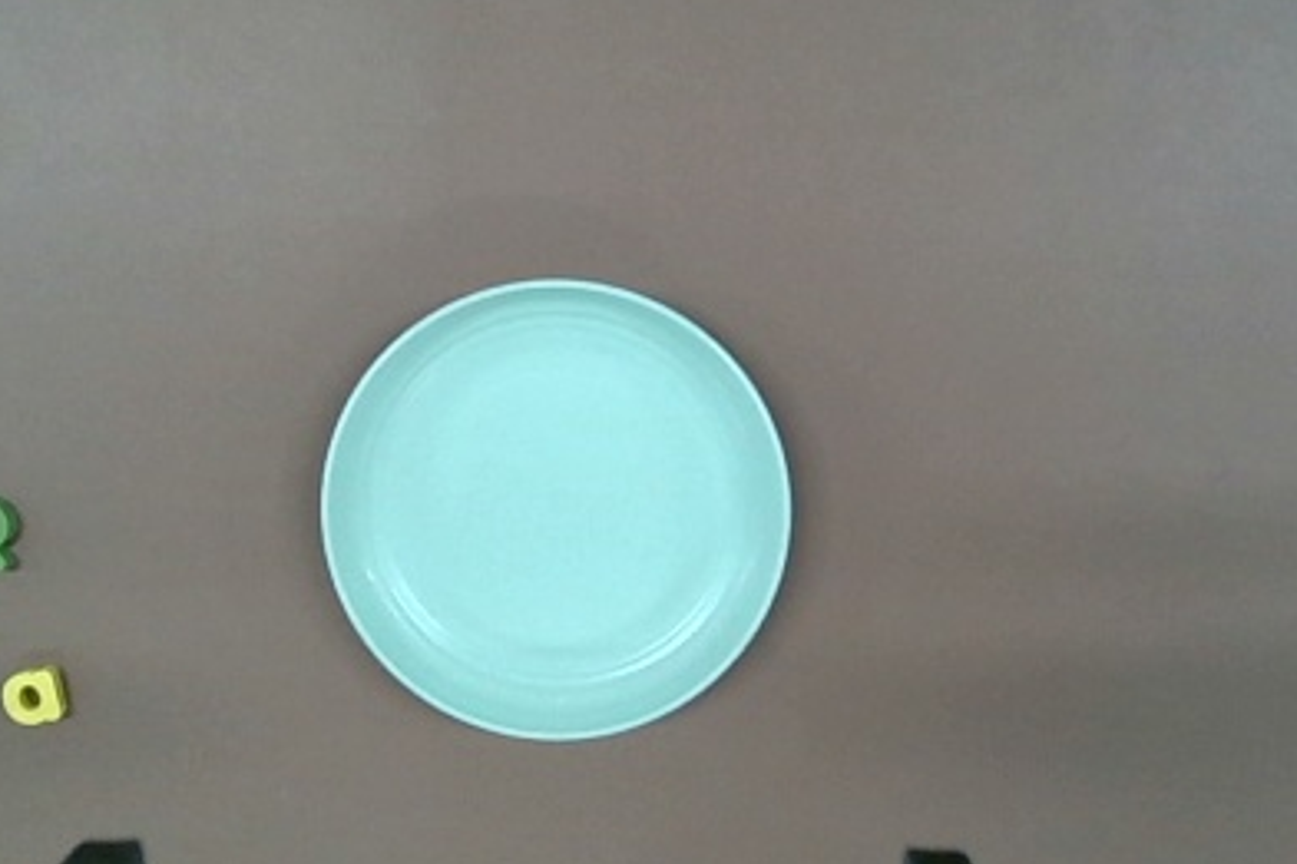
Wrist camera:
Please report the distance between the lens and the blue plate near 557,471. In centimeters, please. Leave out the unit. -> 56.1
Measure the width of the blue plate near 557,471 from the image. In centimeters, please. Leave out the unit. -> 19.9
